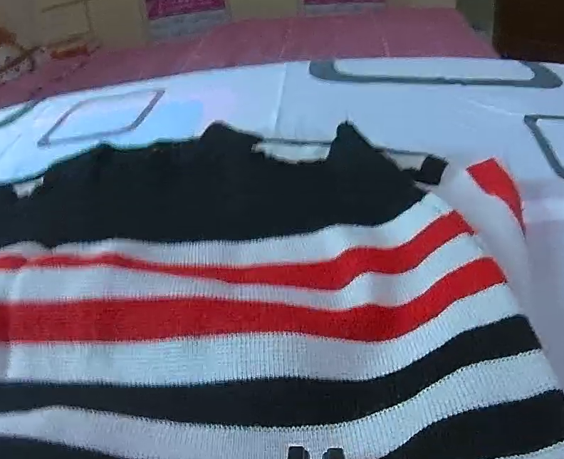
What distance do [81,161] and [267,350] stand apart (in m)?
0.250

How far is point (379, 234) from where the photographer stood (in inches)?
9.71

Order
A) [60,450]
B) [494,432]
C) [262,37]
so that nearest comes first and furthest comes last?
[494,432], [60,450], [262,37]

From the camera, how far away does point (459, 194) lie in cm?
27.3

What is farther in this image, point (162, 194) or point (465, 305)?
point (162, 194)

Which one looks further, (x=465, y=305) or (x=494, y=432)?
(x=465, y=305)

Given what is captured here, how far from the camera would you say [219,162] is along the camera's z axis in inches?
13.36

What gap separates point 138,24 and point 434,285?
8.431ft

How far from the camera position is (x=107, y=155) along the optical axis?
37.5 cm

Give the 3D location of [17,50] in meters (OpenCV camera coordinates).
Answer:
(-1.040, -0.752, 1.843)

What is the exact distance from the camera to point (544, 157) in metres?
0.332

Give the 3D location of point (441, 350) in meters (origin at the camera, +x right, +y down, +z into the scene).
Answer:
(0.056, 0.041, 0.175)

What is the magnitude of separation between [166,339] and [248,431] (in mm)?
49

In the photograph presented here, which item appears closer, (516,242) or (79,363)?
(79,363)

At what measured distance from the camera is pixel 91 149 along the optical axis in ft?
1.267

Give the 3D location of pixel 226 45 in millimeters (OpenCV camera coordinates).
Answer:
(-179, -587, 1607)

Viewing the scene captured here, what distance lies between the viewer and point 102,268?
0.214 meters

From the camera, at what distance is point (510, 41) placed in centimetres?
278.4

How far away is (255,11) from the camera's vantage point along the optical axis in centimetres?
239.0

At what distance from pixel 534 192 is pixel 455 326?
15.6 centimetres

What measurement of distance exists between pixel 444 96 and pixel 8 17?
7.707ft

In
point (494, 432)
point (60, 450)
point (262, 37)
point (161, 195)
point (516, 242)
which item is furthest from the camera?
point (262, 37)

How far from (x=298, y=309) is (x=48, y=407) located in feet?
0.337
